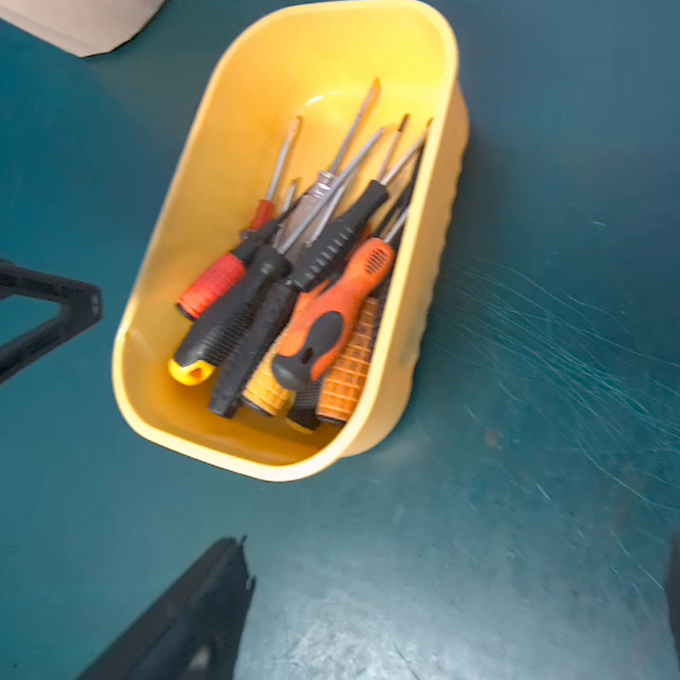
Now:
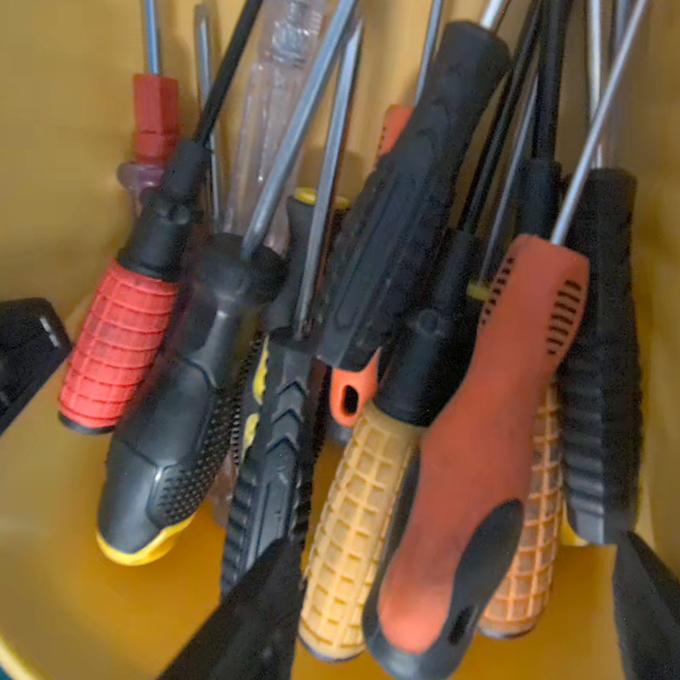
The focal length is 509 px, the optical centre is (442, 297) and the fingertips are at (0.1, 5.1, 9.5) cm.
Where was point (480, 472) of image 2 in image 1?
[331, 307]
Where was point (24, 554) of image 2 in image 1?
[145, 369]
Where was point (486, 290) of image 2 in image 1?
[353, 255]
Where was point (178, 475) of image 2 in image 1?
[219, 336]
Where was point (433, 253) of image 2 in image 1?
[342, 250]
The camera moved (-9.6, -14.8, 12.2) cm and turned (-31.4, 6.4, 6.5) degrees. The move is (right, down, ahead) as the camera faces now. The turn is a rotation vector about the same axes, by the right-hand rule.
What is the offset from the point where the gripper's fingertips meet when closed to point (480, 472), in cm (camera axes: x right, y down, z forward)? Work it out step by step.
Match in image 1: (331, 307)
Lens distortion: small
Without the rotation = (331, 307) rotated by (31.4, -6.4, -6.5) degrees = (230, 15)
Shift in y = 15 − 472 = -457 px
Pixels from centre = 15 − 297 = -282 px
Depth = (focal length × move down − pixels from centre × move ahead) ÷ shift = (509 × (-14.8) − (-282) × 12.2) ÷ (-457) = (-7533.2 − (-3440.4)) ÷ (-457) = -4092.8 ÷ (-457) = 9.0 cm
Right of the camera ≈ 0.7 cm
Down from the camera ≈ 2.9 cm
Offset = (right, down, depth) − fingertips = (0.7, 2.9, 9.0) − (0.1, 5.1, 9.5) = (0.6, -2.2, -0.5) cm
Between the fingers? no
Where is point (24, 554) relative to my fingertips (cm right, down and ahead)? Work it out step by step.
Match in image 1: (145, 369)
Lens distortion: small
Without the rotation = (145, 369) rotated by (31.4, -6.4, -6.5) degrees = (35, 116)
Shift in y = 116 − 554 = -438 px
Pixels from centre = 116 − 297 = -181 px
Depth = (focal length × move down − pixels from centre × move ahead) ÷ shift = (509 × (-14.8) − (-181) × 12.2) ÷ (-438) = (-7533.2 − (-2208.2)) ÷ (-438) = -5325 ÷ (-438) = 12.2 cm
Right of the camera ≈ -10.1 cm
Down from the camera ≈ 5.7 cm
Offset = (right, down, depth) − fingertips = (-10.1, 5.7, 12.2) − (0.1, 5.1, 9.5) = (-10.2, 0.6, 2.7) cm
Between the fingers? no
